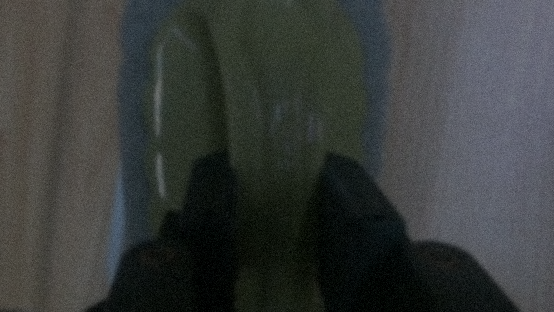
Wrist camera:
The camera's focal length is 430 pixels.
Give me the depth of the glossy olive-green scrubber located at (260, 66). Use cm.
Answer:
9.9 centimeters.
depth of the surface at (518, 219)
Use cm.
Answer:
19.2 centimeters.
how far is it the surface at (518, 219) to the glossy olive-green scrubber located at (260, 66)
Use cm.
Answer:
14.8 centimeters.
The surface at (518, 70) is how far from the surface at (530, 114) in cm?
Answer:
1.9 centimeters.
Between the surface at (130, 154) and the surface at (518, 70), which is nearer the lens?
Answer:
The surface at (130, 154).
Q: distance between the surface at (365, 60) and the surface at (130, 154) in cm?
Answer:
8.0 centimeters.
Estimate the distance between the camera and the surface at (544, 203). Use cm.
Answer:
19.0 centimeters.
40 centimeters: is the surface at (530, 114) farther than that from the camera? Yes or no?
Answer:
No.
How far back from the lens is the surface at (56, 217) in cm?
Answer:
22.6 centimeters.
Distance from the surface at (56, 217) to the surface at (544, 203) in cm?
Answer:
23.5 centimeters.
